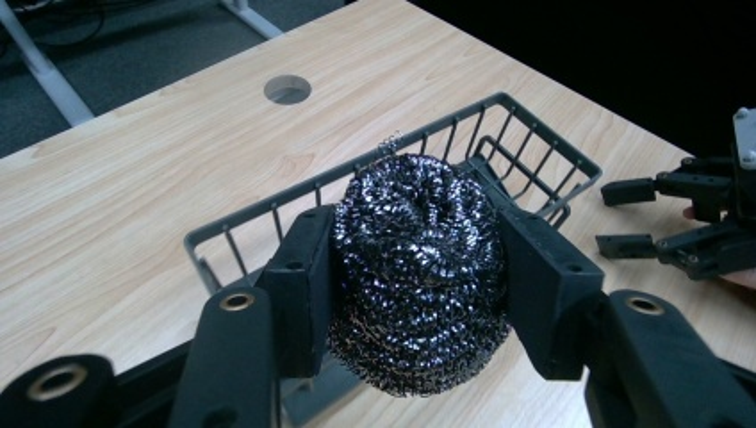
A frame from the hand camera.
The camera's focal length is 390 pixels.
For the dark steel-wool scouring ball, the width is 3.9 cm.
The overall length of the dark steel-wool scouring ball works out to 6.2 cm.
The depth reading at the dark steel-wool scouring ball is 8.7 cm.
